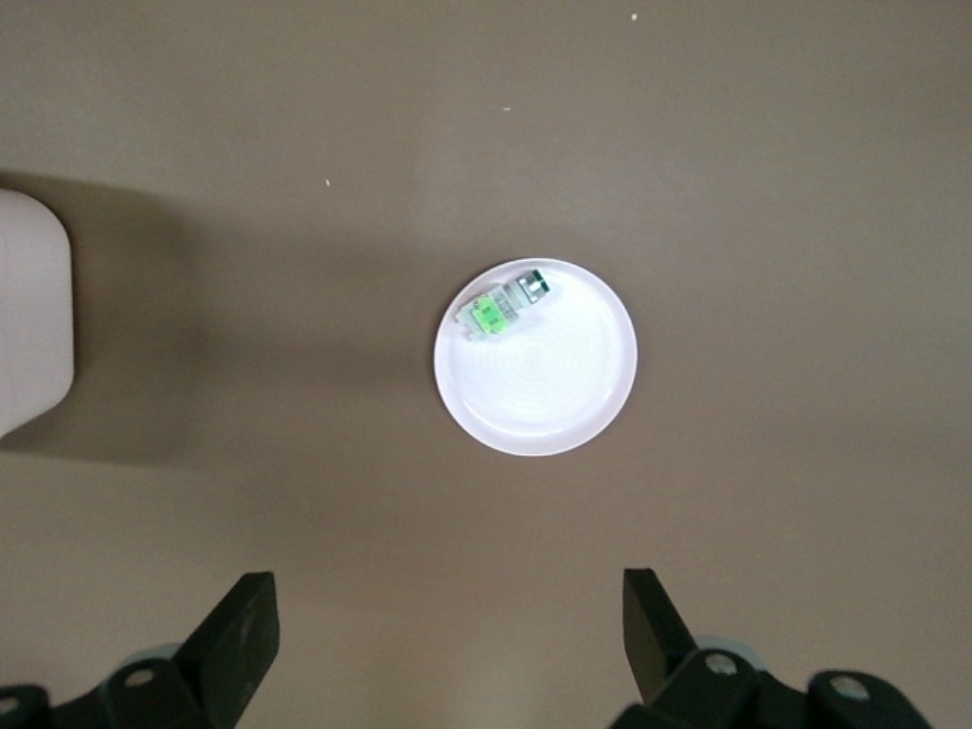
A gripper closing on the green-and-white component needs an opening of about 33 mm.
